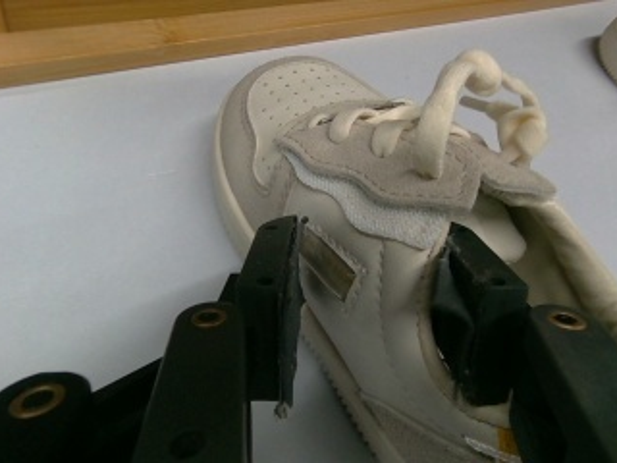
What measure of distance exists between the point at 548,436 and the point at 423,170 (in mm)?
56

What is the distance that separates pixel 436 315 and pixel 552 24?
11.65 inches

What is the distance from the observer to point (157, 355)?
0.418 ft

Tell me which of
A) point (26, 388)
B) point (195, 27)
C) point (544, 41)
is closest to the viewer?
point (26, 388)

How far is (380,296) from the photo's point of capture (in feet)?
0.292

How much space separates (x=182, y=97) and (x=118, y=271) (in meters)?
0.085

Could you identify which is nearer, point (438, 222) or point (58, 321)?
point (438, 222)

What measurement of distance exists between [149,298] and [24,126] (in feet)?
0.288

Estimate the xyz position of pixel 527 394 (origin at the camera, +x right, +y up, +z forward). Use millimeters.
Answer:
(36, -27, 67)

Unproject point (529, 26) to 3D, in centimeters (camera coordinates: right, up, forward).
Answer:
(15.0, 13.9, 27.5)

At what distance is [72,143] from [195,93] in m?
0.055

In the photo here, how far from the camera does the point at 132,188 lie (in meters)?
0.156

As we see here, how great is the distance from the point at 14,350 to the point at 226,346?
0.305 ft

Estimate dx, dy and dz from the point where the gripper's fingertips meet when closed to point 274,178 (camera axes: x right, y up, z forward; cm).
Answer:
(-2.4, 2.3, 0.8)

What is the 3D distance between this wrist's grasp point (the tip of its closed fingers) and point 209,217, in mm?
67

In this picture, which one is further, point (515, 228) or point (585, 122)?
point (585, 122)

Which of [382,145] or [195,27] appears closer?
[382,145]

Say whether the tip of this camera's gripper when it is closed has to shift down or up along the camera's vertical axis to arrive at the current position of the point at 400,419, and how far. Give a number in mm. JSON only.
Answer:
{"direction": "down", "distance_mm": 33}

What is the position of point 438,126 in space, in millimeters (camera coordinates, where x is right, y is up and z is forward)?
(28, 23, 89)

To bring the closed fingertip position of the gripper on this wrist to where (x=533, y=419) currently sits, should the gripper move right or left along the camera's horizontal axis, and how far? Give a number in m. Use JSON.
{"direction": "right", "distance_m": 0.021}

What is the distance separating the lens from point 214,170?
145 mm

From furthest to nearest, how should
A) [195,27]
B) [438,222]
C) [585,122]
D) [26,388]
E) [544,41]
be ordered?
[544,41], [585,122], [195,27], [438,222], [26,388]

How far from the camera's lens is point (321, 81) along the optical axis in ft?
0.513

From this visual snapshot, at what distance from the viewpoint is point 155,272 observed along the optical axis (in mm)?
140

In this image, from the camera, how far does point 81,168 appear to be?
0.515ft

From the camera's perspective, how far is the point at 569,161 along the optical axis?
8.21 inches

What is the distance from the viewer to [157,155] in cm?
16.6
